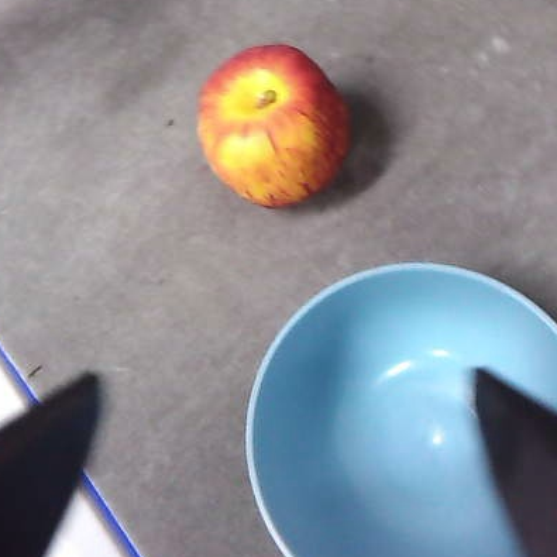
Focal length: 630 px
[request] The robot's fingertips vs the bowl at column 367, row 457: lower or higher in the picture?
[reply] higher
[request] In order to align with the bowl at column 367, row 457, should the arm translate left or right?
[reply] right
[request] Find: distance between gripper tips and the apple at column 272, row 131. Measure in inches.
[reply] 6.9 inches
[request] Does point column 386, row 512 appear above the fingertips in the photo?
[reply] no
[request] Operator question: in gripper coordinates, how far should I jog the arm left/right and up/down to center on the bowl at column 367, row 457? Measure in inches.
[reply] right: 1.3 inches / down: 4.4 inches
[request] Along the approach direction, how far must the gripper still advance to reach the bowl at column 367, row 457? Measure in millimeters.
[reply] 112 millimeters
